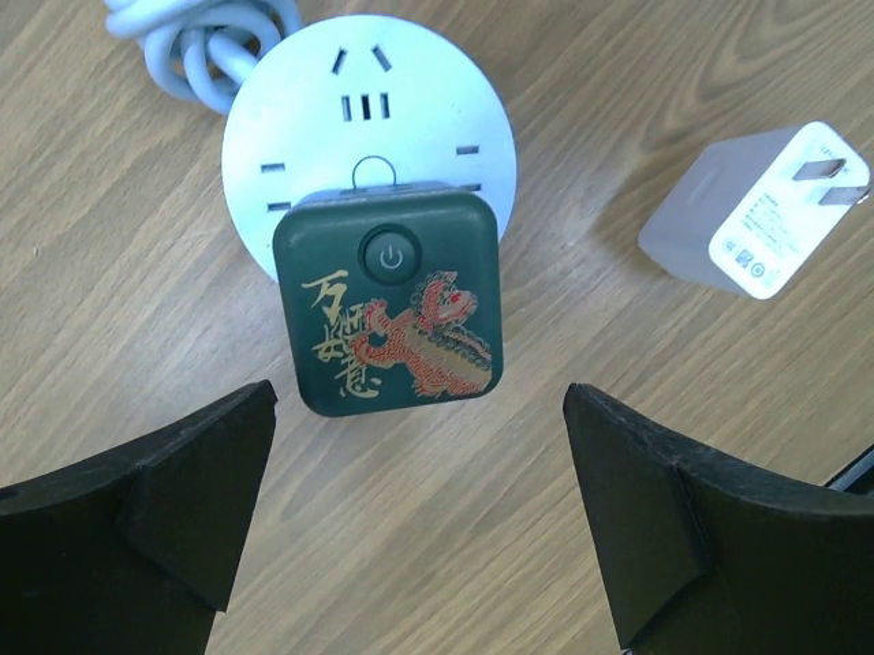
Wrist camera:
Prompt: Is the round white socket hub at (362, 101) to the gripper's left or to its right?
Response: Left.

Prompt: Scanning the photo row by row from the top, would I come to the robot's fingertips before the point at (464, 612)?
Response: Yes.

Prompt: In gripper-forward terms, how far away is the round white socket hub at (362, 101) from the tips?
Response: Around 8.2 cm.

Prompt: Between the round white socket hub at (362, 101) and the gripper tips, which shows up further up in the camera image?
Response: The round white socket hub at (362, 101).

